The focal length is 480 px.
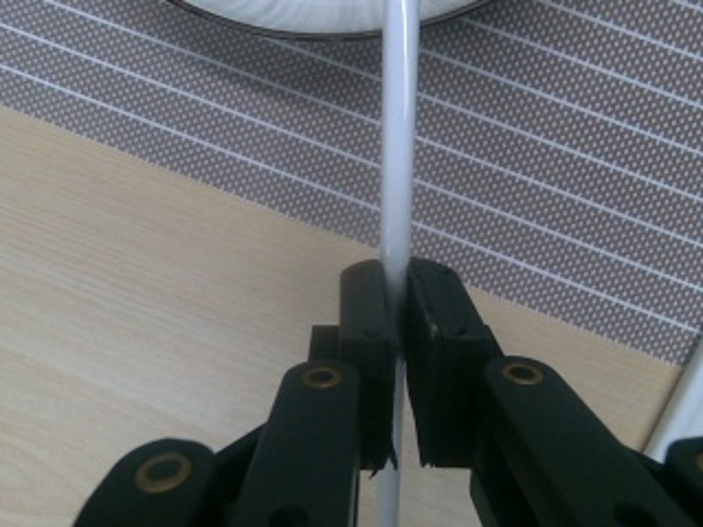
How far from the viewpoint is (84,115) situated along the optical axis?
0.161 m

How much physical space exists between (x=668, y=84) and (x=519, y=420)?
13.6 cm

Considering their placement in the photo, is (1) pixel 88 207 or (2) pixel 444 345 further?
(1) pixel 88 207

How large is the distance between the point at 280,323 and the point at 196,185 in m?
0.055

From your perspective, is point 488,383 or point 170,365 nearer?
point 488,383

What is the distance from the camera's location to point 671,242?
0.494 ft

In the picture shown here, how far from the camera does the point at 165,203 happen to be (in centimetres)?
16.2

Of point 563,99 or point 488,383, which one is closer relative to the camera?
point 488,383

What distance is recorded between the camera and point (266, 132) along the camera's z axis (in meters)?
0.157

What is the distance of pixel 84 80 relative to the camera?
160mm

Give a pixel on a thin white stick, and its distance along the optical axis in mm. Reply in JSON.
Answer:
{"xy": [398, 141], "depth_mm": 88}

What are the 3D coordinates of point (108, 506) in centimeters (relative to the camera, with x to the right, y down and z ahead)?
(-2.6, 2.6, 5.0)

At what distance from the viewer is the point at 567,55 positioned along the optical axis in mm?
147

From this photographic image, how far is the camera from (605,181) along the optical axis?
150mm

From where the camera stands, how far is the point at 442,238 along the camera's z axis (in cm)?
15.6

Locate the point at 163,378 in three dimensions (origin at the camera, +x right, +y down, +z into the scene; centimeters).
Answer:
(-6.7, 4.1, 16.9)

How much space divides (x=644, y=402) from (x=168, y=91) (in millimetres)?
189

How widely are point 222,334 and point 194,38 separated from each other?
99 mm
